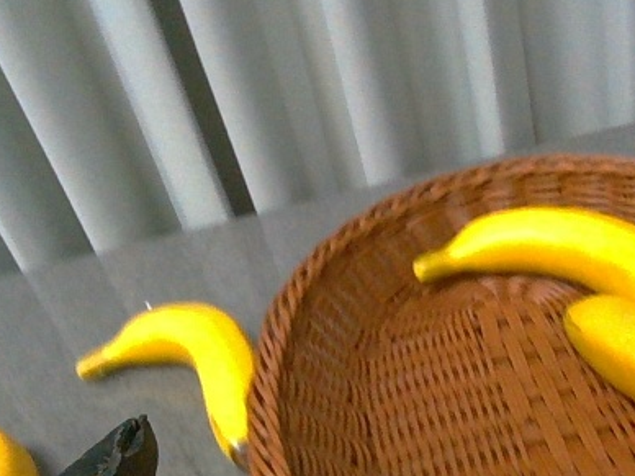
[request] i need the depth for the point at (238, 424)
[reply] The point at (238, 424) is at a depth of 0.320 m.
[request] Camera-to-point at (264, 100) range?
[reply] The distance from the camera to the point at (264, 100) is 0.622 m.
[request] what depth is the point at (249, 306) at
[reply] In this image, the depth of the point at (249, 306) is roughly 0.487 m.
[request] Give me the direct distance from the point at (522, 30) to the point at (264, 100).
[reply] The point at (522, 30) and the point at (264, 100) sit about 0.251 m from each other.
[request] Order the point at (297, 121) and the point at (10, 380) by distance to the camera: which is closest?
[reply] Depth-wise, of the point at (297, 121) and the point at (10, 380), the nearer is the point at (10, 380).
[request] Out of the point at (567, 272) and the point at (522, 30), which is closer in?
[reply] Looking at the point at (567, 272) and the point at (522, 30), the camera sits closer to the point at (567, 272).
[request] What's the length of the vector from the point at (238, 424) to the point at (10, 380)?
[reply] Measured point to point, the point at (238, 424) and the point at (10, 380) are 0.250 m apart.
